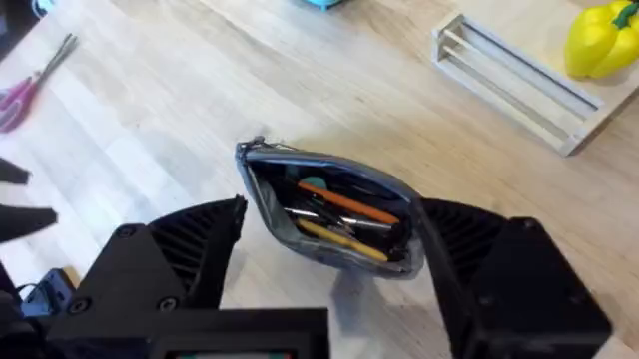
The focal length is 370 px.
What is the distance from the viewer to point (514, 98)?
15.76 inches

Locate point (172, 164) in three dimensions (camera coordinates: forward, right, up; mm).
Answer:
(517, -214, 15)

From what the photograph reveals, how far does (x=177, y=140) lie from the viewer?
52.6 cm

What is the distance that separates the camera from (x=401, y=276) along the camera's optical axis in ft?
1.16

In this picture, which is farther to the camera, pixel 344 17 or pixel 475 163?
pixel 344 17

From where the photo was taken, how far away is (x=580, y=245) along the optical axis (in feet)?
1.15

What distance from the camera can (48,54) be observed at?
0.67 meters

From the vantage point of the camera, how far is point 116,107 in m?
0.58

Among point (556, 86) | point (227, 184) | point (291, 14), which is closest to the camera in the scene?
point (556, 86)

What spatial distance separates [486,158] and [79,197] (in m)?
0.57

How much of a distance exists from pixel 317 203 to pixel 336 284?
0.09 metres

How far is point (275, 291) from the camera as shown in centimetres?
42.1

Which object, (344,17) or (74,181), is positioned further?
(74,181)

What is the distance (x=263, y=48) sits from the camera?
0.53m

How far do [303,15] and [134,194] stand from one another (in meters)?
0.35

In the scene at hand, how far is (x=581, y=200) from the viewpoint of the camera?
363 millimetres

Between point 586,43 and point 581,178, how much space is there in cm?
13.7

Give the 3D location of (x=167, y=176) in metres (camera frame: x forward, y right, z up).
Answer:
(0.513, -0.220, -0.002)

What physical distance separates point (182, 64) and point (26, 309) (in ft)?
1.34

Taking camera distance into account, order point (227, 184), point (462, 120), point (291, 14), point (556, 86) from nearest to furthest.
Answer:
point (556, 86)
point (462, 120)
point (227, 184)
point (291, 14)

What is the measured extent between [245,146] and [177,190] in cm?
17.5

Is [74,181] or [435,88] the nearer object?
[435,88]

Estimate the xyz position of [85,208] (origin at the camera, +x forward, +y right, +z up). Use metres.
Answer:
(0.538, -0.351, -0.051)
